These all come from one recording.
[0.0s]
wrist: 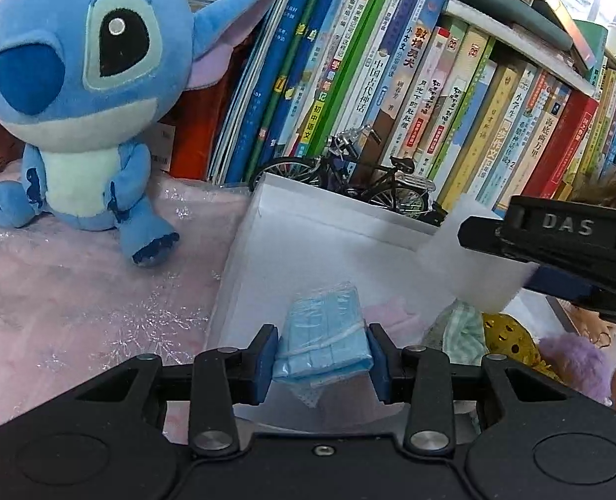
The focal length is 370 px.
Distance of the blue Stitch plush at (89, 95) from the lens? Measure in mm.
146
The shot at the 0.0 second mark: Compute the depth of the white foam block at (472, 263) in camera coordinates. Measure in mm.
193
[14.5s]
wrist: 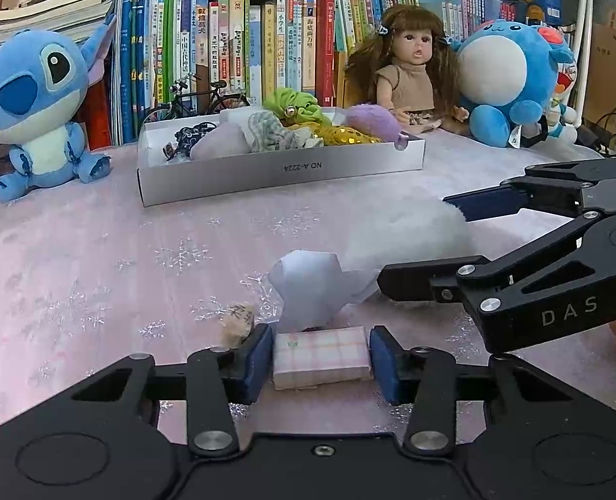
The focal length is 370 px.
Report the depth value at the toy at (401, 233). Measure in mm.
194
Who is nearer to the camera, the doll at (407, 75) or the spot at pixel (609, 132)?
doll at (407, 75)
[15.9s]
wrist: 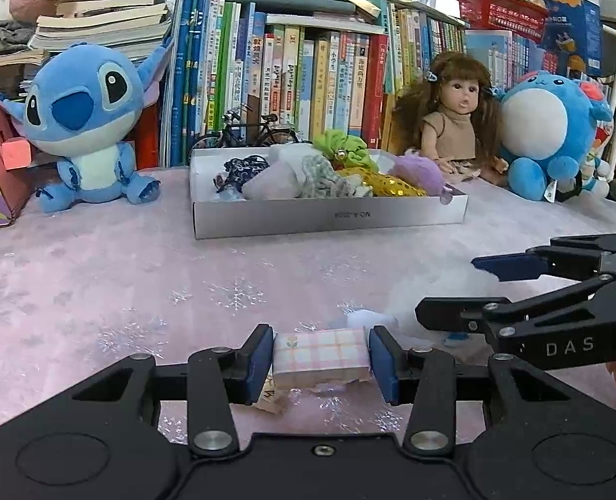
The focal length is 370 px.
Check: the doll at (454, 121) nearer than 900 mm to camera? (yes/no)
Yes
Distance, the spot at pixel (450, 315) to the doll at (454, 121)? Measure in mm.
474
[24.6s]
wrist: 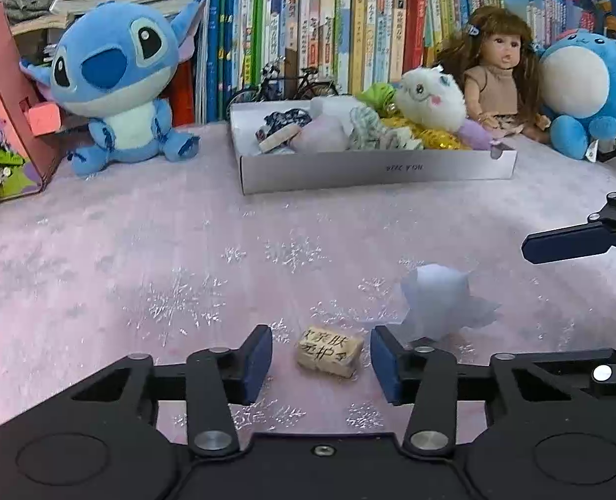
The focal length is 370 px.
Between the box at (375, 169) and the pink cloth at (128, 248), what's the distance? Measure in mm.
219
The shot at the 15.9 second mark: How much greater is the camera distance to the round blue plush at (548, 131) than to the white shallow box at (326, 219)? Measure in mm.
138
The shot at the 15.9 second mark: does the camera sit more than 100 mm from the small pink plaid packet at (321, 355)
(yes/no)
Yes
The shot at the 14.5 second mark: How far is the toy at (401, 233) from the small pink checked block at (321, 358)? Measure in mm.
85
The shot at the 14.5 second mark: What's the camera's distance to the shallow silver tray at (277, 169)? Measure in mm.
330
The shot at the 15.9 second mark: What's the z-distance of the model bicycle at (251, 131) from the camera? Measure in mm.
557
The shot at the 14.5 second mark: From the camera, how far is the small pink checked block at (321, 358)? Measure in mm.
143
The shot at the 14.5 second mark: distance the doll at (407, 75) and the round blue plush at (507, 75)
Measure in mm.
165
